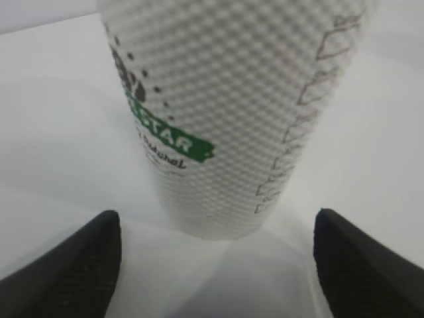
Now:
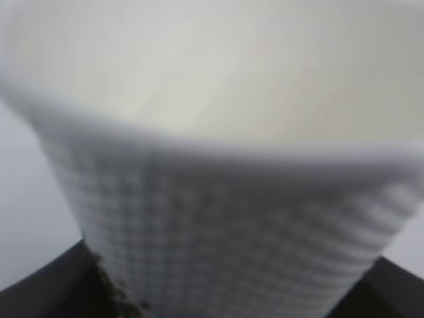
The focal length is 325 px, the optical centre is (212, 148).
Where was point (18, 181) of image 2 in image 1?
[39, 122]
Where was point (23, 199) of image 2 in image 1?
[45, 136]
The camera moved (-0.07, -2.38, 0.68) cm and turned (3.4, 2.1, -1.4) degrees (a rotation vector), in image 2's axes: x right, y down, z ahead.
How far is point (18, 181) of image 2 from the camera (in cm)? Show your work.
Same point in image 1: (39, 122)
Lens distortion: small
With the camera's turn undone = (39, 122) rotated by (-3.4, -2.1, 1.4) degrees = (24, 137)
Parallax in y = 137 − 181 = -44 px
Pixels from centre = 137 − 148 = -11 px
Depth = (focal length × move down − pixels from centre × move ahead) / parallax = (325 × (-2.38) − (-11) × 0.68) / (-44) = (-773.5 − (-7.48)) / (-44) = -766.02 / (-44) = 17.4 cm
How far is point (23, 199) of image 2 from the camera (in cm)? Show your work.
Same point in image 1: (45, 136)
Lens distortion: small
With the camera's turn undone = (45, 136) rotated by (-3.4, -2.1, 1.4) degrees = (30, 151)
Parallax in y = 151 − 199 = -48 px
Pixels from centre = 151 − 148 = 3 px
Depth = (focal length × move down − pixels from centre × move ahead) / parallax = (325 × (-2.38) − 3 × 0.68) / (-48) = (-773.5 − 2.04) / (-48) = -775.54 / (-48) = 16.2 cm
